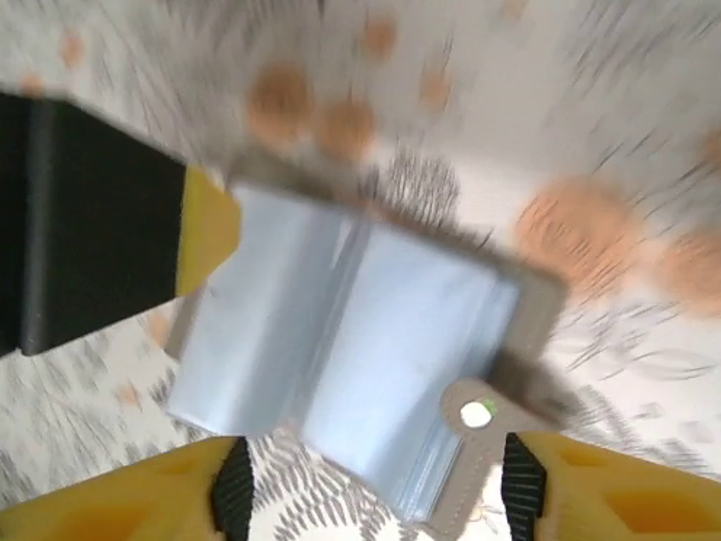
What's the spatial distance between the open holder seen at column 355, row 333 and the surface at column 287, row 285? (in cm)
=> The distance is about 3.4 cm.
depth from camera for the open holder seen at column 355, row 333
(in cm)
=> Maybe 22.4 cm.
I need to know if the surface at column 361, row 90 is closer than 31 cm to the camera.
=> yes
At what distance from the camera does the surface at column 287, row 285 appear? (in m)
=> Somewhere near 0.230 m.
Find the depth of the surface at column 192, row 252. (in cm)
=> Looks like 15.3 cm.
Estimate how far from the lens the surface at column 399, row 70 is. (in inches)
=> 9.0 in.
